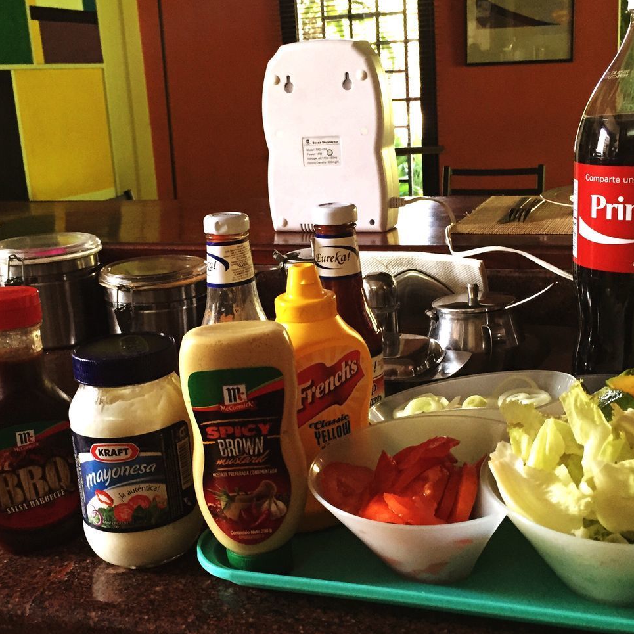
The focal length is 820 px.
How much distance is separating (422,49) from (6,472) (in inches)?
163

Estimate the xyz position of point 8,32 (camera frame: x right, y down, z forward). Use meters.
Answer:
(-1.41, -1.30, 3.81)

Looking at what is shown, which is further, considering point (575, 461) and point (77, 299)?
point (77, 299)

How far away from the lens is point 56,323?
117cm

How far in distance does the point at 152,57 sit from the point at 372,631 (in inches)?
182

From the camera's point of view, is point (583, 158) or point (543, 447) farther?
point (583, 158)

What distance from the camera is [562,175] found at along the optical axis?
4358 mm

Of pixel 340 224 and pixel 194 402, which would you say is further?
pixel 340 224

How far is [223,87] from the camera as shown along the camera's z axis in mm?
4740

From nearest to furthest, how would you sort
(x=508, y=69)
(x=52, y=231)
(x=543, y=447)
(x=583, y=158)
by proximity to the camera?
(x=543, y=447)
(x=583, y=158)
(x=52, y=231)
(x=508, y=69)

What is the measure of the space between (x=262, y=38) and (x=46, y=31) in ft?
3.99

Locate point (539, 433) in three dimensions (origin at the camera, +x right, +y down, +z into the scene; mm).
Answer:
(149, 78, 546)

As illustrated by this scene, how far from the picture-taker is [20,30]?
3867 millimetres

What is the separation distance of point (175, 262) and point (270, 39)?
3.90 m

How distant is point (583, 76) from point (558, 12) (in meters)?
0.35

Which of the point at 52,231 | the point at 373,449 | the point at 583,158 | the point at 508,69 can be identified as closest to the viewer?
the point at 373,449

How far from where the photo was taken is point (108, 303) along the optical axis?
1101mm

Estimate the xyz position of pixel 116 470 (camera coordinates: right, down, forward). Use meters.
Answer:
(-0.15, 0.11, 0.60)

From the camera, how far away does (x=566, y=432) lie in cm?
54

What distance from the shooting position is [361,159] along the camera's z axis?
1.28m

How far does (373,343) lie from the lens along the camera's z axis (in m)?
0.79

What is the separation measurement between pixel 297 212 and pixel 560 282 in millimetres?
470

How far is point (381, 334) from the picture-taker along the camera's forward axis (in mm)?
835
